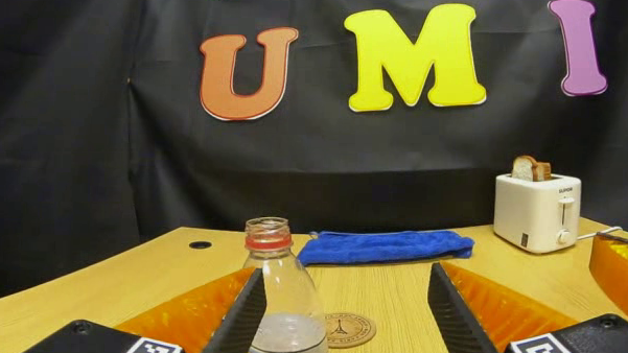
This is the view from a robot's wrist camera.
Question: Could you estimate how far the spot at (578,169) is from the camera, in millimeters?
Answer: 637

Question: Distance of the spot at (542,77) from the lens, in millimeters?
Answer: 608

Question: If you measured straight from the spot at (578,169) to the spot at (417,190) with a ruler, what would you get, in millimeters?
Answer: 426

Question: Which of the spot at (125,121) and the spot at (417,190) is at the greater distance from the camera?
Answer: spot at (125,121)

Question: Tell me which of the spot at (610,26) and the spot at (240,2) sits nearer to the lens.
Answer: spot at (610,26)

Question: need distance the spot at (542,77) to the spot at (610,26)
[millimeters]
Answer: 312

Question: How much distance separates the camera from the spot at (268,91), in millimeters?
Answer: 800

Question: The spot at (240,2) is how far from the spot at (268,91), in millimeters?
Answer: 371

